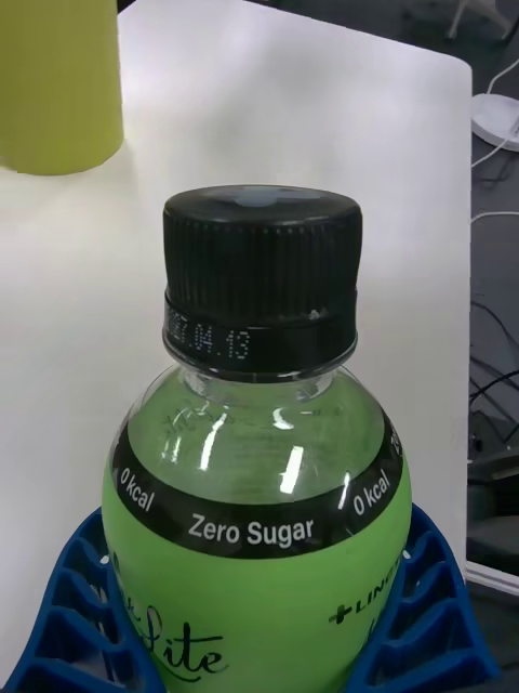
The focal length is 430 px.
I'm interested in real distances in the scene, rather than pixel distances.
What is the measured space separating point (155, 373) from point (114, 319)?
6.7 centimetres

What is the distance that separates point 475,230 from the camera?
5.628 ft

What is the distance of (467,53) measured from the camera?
2.664 metres

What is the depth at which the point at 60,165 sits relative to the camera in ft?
1.516

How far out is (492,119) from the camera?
2106 mm

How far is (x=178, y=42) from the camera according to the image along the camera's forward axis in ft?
2.224

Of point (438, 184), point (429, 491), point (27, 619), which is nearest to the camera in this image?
point (27, 619)

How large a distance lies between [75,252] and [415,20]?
3511 mm

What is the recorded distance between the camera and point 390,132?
612mm

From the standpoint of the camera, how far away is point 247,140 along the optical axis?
0.555 m

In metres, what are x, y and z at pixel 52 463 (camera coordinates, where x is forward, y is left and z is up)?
(0.304, 0.147, -0.083)

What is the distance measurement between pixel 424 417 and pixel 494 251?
1571mm

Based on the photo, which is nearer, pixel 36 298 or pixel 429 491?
pixel 429 491

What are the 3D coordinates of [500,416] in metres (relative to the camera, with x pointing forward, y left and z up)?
(1.242, -0.715, -0.199)

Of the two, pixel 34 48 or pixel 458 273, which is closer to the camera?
pixel 34 48

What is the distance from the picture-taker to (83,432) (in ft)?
1.048

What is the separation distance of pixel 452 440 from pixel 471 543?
0.439m

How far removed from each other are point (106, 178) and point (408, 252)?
35.1 cm

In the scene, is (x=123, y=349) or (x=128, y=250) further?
(x=128, y=250)

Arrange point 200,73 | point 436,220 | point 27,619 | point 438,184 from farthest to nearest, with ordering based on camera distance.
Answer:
point 200,73 → point 438,184 → point 436,220 → point 27,619

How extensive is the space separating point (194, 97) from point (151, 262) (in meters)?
0.322

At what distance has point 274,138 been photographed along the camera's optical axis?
566 mm

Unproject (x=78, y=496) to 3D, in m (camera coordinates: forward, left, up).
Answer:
(0.295, 0.125, -0.103)
